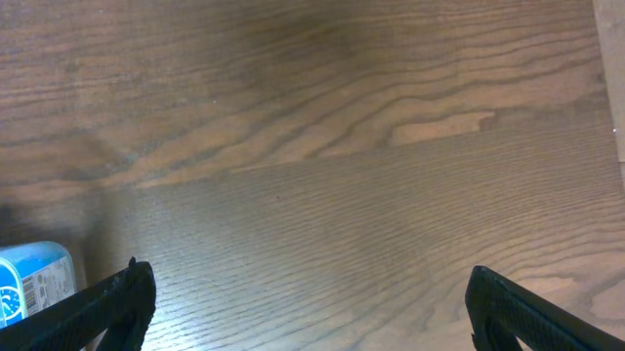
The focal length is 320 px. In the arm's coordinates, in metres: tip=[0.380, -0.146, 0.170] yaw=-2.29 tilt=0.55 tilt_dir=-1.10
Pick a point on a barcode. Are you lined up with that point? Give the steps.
Barcode: pixel (29, 281)
Where the gripper would land: (262, 231)
Offset right in the image ≈ -0.147 m
Offset up in the image ≈ -0.025 m
Image right, in the arm's axes = (cos(yaw), sin(yaw)) = (cos(-2.29), sin(-2.29)) = (-0.659, -0.752)
Image up, in the arm's axes = (-sin(yaw), cos(yaw)) = (0.752, -0.659)
Move = offset right × image right + offset up × image up = -0.147 × (-0.659, -0.752) + (-0.025) × (0.752, -0.659) = (0.078, 0.127) m
Target = tip + move = (0.380, -0.146) + (0.078, 0.127) = (0.458, -0.019) m
Length of the move = √(0.078² + 0.127²) = 0.149 m
Lined up (within 0.02 m)? 0.149 ≥ 0.02, so no
